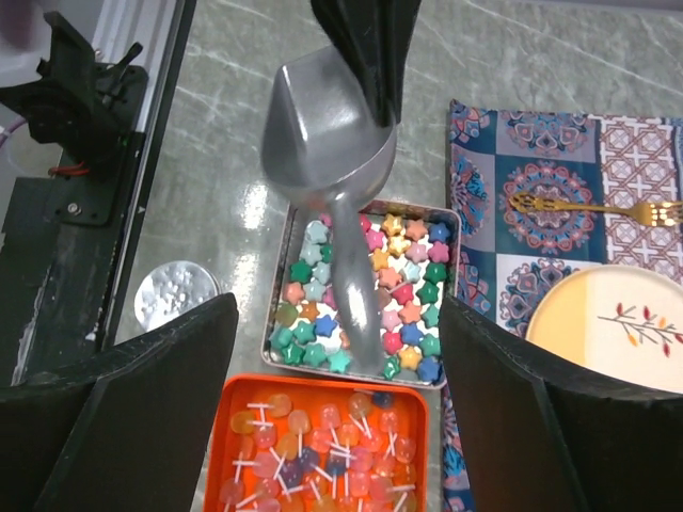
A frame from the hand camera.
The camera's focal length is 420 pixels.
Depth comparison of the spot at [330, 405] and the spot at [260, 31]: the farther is the spot at [260, 31].
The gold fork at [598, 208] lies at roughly 46.1 cm from the camera.
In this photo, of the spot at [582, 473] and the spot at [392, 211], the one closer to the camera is the spot at [582, 473].
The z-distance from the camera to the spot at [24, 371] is 41.4 cm.
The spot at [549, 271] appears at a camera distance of 44.7 cm.
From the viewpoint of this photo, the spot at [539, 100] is 50.0 cm away.
